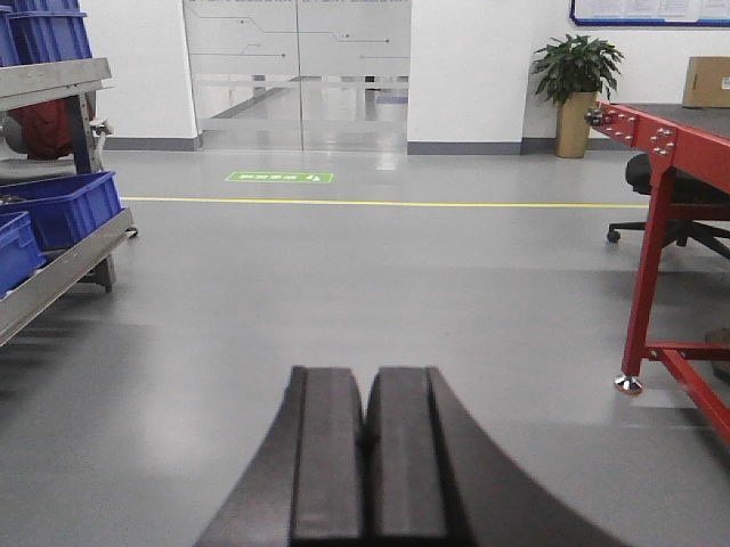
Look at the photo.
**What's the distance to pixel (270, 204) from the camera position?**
3487 millimeters

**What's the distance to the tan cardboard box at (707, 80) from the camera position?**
1792 millimeters

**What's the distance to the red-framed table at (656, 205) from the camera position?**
1540 millimeters

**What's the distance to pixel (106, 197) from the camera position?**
2026 millimeters

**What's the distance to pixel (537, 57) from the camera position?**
4717 millimeters

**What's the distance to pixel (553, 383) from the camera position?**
1740 millimeters

